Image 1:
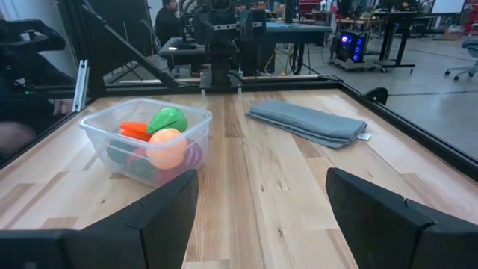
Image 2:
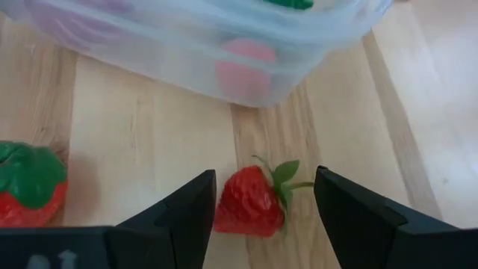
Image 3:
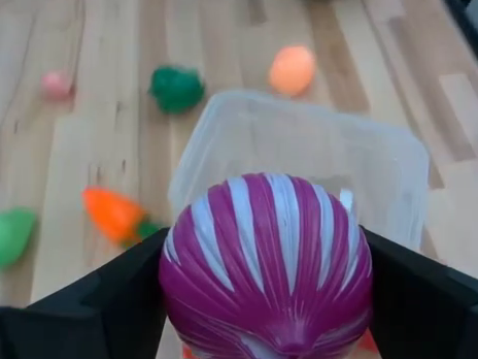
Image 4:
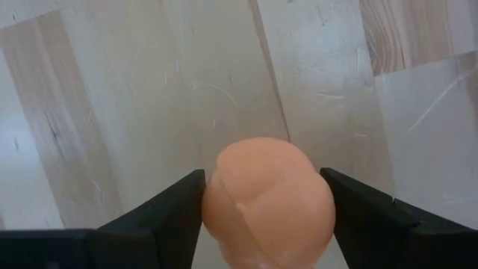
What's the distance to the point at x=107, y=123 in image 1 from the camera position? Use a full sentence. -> The distance between the camera and the point at x=107, y=123 in image 1 comes out to 380 millimeters.
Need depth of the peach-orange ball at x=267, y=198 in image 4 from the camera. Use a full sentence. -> The distance between the lens and the peach-orange ball at x=267, y=198 in image 4 is 79 millimeters.
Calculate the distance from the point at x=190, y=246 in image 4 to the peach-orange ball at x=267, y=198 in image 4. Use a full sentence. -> The direct distance between the point at x=190, y=246 in image 4 and the peach-orange ball at x=267, y=198 in image 4 works out to 32 millimeters.
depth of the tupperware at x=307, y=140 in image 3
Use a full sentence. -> The distance from the camera to the tupperware at x=307, y=140 in image 3 is 355 millimeters.
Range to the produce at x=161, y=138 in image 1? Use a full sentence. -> The produce at x=161, y=138 in image 1 has a depth from the camera of 313 millimeters.
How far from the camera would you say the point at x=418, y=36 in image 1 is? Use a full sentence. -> Looking through the camera, the point at x=418, y=36 in image 1 is about 5543 millimeters away.
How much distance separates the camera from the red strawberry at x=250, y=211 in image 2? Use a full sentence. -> The red strawberry at x=250, y=211 in image 2 appears at a camera distance of 109 millimeters.
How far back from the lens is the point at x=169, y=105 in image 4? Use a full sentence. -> From where the picture was taken, the point at x=169, y=105 in image 4 is about 121 millimeters away.
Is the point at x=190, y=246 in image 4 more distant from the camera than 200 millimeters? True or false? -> false
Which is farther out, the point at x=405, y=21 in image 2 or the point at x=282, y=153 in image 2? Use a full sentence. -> Given the point at x=405, y=21 in image 2 and the point at x=282, y=153 in image 2, the farther one from the lens is the point at x=405, y=21 in image 2.
